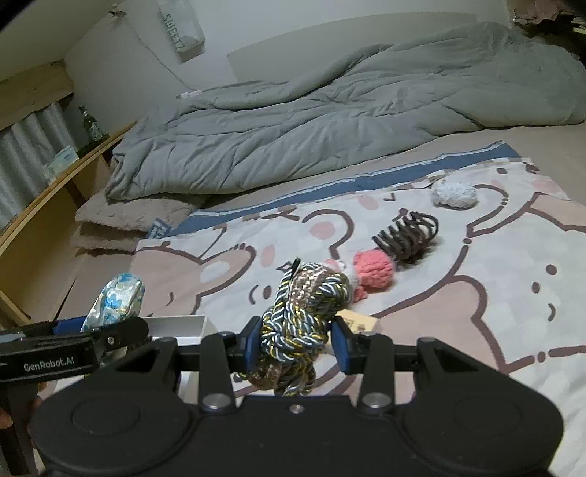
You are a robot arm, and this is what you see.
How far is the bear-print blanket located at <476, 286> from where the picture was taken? 30.1 centimeters
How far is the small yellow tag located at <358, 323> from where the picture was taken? 30.3 centimeters
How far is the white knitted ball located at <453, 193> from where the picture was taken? 40.1 centimeters
